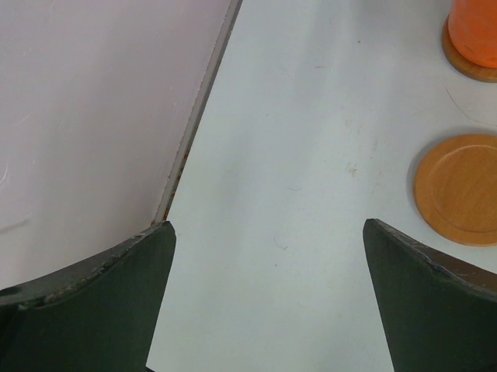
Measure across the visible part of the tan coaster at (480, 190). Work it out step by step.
Physical size ≈ 8.8 cm
Edge pixels: (479, 135), (479, 246)
Size in the image = 246 - 135 = 111 px
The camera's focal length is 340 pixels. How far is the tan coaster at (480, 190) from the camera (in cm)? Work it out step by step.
Distance = focal length · physical size / size in the image = 340 · 8.8 / 111 = 27.0 cm
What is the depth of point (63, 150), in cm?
28.2
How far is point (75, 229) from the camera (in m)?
0.312
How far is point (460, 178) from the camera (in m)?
0.266
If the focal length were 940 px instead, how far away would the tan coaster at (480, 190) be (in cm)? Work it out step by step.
Distance = focal length · physical size / size in the image = 940 · 8.8 / 111 = 74.5 cm
